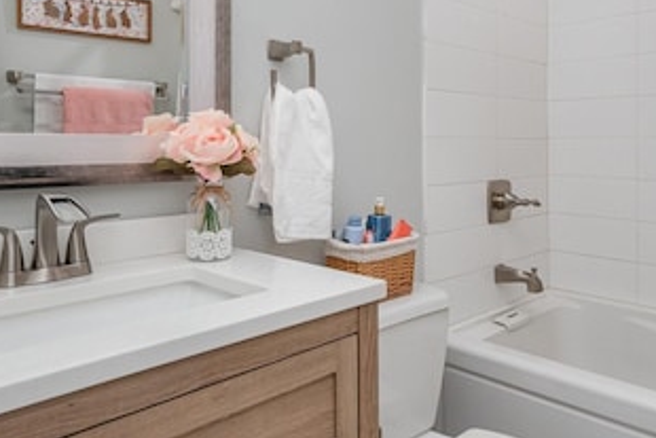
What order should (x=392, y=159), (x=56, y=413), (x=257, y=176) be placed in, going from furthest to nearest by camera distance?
(x=392, y=159)
(x=257, y=176)
(x=56, y=413)

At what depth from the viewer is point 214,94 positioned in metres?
1.26

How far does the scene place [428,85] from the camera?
1.77m

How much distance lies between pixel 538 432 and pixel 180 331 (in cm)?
119

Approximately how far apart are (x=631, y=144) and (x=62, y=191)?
1.89 meters

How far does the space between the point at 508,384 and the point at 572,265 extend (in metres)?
0.85

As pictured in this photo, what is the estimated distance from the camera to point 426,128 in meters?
1.77

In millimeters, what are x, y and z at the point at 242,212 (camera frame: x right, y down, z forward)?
(-200, -23, 1393)

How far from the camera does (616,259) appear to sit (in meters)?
2.15

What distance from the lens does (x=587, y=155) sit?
7.12 feet

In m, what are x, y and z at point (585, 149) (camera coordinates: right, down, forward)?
(1.00, -0.28, 2.17)

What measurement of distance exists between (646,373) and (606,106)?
96cm

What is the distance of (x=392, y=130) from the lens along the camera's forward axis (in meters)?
1.68

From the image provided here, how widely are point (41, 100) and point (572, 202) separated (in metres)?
1.90

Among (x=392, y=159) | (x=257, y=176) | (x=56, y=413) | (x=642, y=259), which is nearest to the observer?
(x=56, y=413)

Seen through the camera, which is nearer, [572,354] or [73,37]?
[73,37]

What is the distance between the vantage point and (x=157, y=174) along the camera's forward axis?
120cm

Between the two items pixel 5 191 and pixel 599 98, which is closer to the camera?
pixel 5 191

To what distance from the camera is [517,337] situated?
2.00m

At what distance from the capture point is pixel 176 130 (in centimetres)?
117

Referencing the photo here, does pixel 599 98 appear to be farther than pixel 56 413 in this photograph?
Yes

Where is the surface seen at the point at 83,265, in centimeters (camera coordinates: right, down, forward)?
(-43, 7, 107)

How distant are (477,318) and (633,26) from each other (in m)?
1.20
